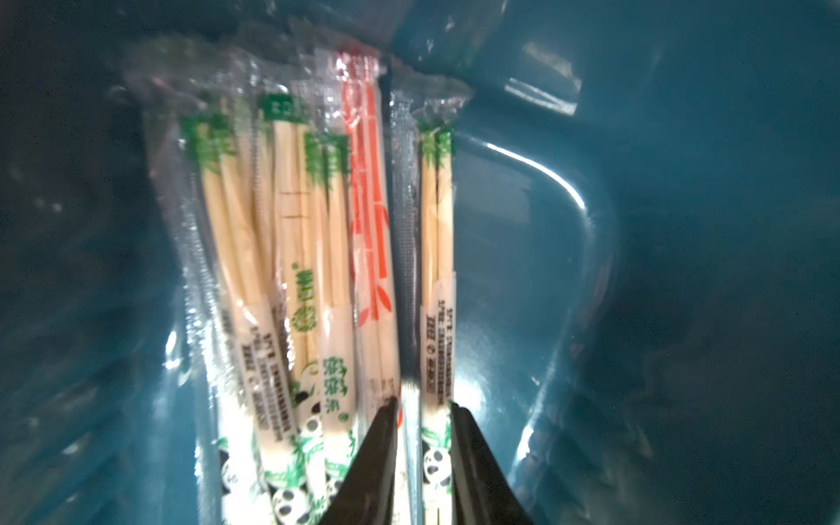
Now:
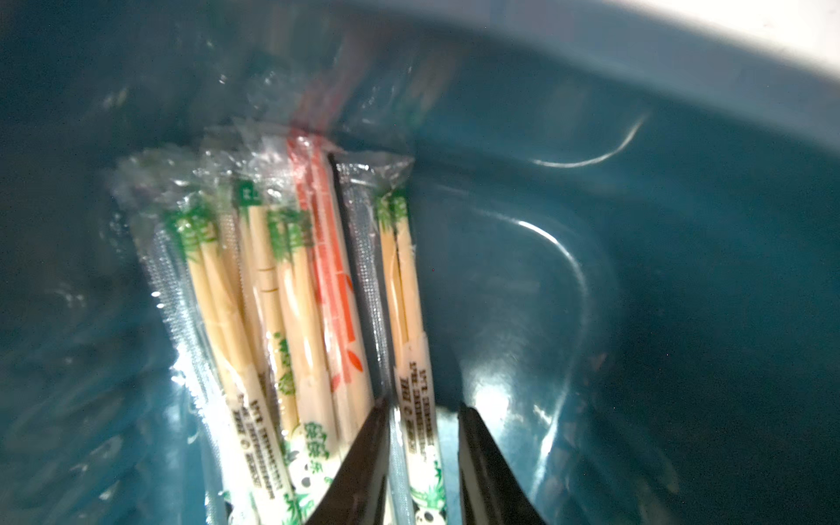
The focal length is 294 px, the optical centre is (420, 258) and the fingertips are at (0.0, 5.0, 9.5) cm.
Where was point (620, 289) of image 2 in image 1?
[620, 234]
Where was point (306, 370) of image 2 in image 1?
[331, 302]
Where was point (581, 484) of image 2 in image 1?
[561, 456]
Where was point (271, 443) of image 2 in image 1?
[282, 381]
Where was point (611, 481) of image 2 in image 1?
[589, 452]
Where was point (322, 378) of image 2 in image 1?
[347, 311]
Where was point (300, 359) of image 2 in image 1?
[324, 291]
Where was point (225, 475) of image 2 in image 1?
[221, 419]
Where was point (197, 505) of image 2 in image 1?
[185, 458]
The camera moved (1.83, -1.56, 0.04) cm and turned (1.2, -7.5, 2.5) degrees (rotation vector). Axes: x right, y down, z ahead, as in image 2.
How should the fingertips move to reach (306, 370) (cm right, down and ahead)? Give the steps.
Same point in image 1: (331, 302)
Lens distortion: small
Corrected for the turn = (331, 302) rotated by (-1.2, 7.5, -2.5) degrees = (373, 310)
Shift in x = 373 - 306 = 67 px
Pixels from centre = 373 - 420 = -47 px
Depth = (focal length * move right - pixels from centre * move ahead) / shift = (294 * 1.83 - (-47) * 0.04) / 67 = (538.02 - (-1.88)) / 67 = 539.9 / 67 = 8.1 cm
Right of the camera ≈ -3.1 cm
Down from the camera ≈ 2.9 cm
Offset = (right, down, depth) - fingertips = (-3.1, 2.9, 8.1) - (0.0, 5.0, 9.5) = (-3.1, -2.1, -1.4) cm
Is that point where the fingertips would close? no
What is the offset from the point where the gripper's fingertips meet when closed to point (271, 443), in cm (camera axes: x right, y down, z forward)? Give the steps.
Same point in image 1: (282, 381)
Lens distortion: small
Corrected for the turn = (282, 381) rotated by (-1.2, 7.5, -2.5) degrees = (331, 387)
Shift in x = 331 - 271 = 60 px
Pixels from centre = 331 - 420 = -89 px
Depth = (focal length * move right - pixels from centre * move ahead) / shift = (294 * 1.83 - (-89) * 0.04) / 60 = (538.02 - (-3.56)) / 60 = 541.58 / 60 = 9.0 cm
Right of the camera ≈ -4.6 cm
Down from the camera ≈ 5.3 cm
Offset = (right, down, depth) - fingertips = (-4.6, 5.3, 9.0) - (0.0, 5.0, 9.5) = (-4.6, 0.3, -0.5) cm
Is that point where the fingertips would close? maybe
